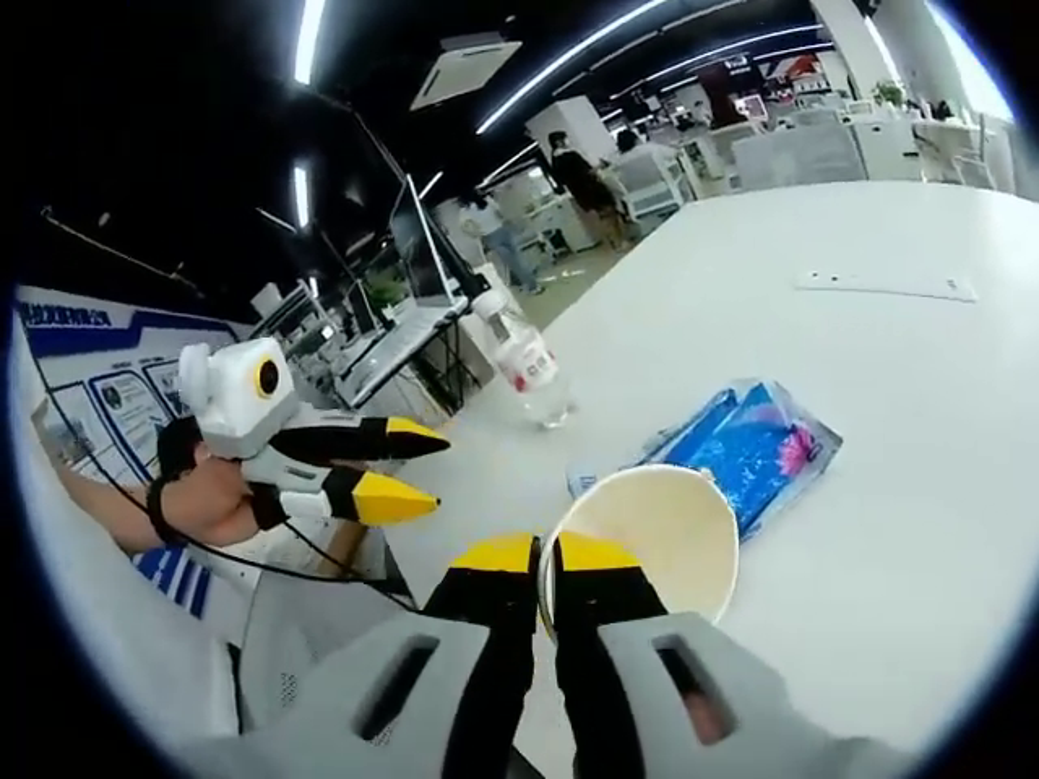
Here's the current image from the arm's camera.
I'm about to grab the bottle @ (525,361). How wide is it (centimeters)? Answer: 6 cm
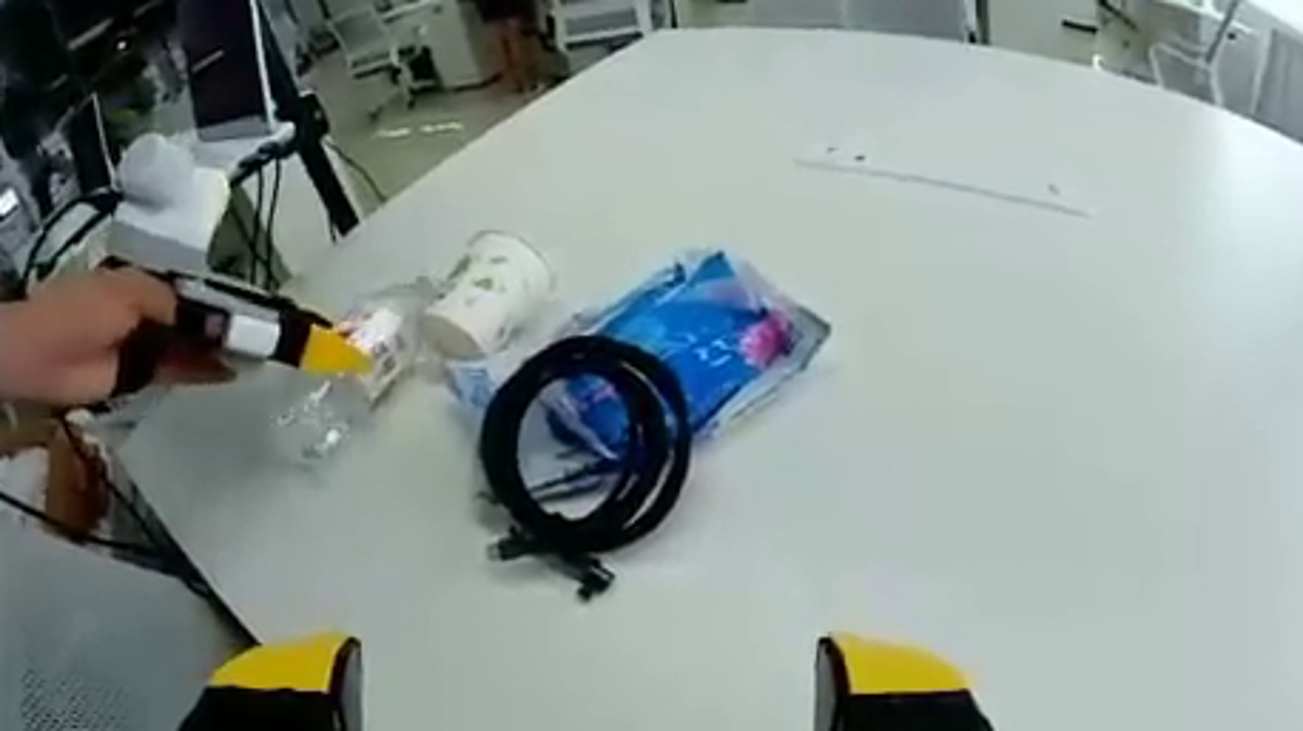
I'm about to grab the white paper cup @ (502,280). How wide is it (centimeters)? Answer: 6 cm
